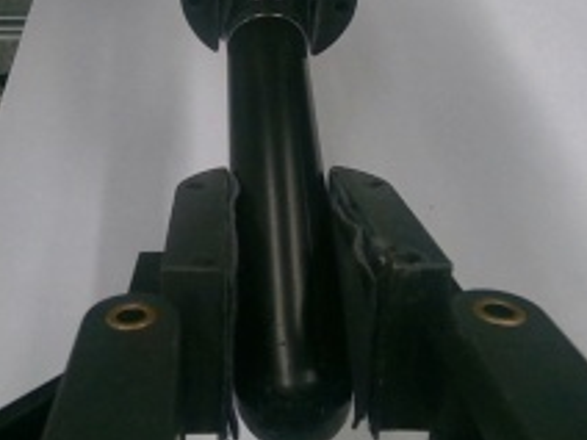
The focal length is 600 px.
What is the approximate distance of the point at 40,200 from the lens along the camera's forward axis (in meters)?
0.175

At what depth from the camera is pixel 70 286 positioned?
160 millimetres

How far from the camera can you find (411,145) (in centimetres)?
20.7

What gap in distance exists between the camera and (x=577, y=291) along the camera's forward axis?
17.9cm

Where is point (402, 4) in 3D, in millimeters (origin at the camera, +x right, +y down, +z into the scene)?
(46, -92, 256)

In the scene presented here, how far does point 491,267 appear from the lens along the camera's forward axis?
181 millimetres

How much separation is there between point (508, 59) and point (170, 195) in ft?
0.476

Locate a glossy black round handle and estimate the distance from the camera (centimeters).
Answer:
[278,250], 8.7 centimeters

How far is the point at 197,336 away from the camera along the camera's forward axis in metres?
0.073

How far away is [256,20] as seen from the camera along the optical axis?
0.345 ft

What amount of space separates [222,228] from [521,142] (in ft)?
0.525

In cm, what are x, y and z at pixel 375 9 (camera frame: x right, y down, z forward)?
(3.4, -8.8, 25.2)

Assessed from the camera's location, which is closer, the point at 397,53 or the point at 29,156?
the point at 29,156

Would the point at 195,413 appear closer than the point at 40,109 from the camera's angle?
Yes

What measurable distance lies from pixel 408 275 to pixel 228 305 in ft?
0.071

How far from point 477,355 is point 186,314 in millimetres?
33

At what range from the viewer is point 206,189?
0.093 metres

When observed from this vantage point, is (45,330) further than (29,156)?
No
